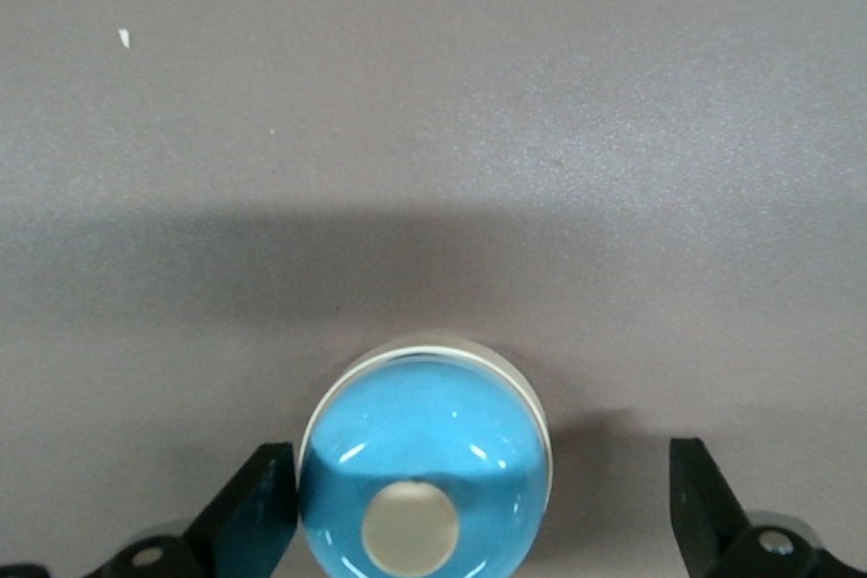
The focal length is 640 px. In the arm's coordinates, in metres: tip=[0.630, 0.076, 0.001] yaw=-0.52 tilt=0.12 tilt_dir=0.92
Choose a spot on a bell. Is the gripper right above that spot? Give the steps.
Bell: at (426, 488)
Spot straight below the gripper: (482, 452)
Error right in the picture ~ -0.011 m
Error up in the picture ~ 0.004 m
Picture right, in the arm's axes = (cos(yaw), sin(yaw)) = (cos(-0.52), sin(-0.52)) = (0.868, -0.497)
Picture up, in the arm's axes = (-sin(yaw), cos(yaw)) = (0.497, 0.868)
Move = error right * picture right + error up * picture up = -0.011 * (0.868, -0.497) + 0.004 * (0.497, 0.868) = (-0.008, 0.009) m
New position = tip + move = (0.630, 0.076) + (-0.008, 0.009) = (0.622, 0.085) m
Length of the move = sqrt((-0.008)**2 + 0.009**2) = 0.012 m
Lined up (within 0.02 m)? 0.012 < 0.02, so yes
